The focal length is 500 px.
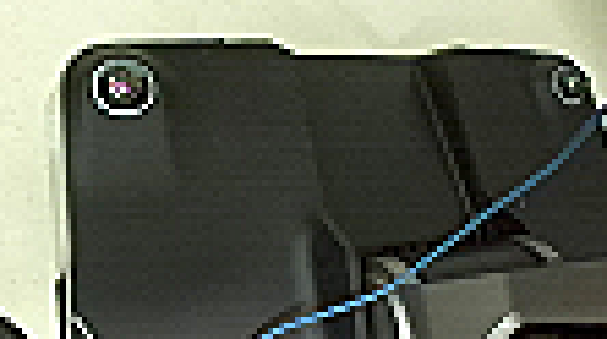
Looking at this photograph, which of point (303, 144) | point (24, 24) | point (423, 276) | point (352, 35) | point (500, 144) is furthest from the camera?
point (352, 35)

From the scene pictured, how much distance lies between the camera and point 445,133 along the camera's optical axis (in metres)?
0.591

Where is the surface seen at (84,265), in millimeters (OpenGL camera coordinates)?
(-174, -76, -400)

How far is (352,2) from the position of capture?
93.9 cm

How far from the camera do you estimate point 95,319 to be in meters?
0.389

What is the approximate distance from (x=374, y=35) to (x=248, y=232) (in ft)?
2.023

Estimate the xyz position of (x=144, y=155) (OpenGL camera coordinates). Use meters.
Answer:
(-0.137, 0.012, -0.437)

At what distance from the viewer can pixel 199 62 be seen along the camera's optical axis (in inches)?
18.85

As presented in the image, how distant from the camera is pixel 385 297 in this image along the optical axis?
15.06 inches

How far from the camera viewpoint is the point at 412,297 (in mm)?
367

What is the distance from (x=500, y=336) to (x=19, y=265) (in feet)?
1.956

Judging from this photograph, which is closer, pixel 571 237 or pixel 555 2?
pixel 571 237

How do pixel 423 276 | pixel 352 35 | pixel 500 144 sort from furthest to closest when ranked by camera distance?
1. pixel 352 35
2. pixel 500 144
3. pixel 423 276

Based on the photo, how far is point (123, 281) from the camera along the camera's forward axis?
40.4 centimetres

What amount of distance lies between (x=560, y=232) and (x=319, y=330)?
322 mm

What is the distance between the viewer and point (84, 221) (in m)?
0.410

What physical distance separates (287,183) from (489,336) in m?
0.218

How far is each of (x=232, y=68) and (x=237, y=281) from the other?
20.3 cm

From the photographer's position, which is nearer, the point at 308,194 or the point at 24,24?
the point at 308,194

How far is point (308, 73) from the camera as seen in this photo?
0.565 metres

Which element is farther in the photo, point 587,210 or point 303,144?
point 587,210

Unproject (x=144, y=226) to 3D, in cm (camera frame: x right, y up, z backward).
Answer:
(-13.3, -4.8, -42.1)

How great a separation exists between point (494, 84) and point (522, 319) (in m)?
0.382
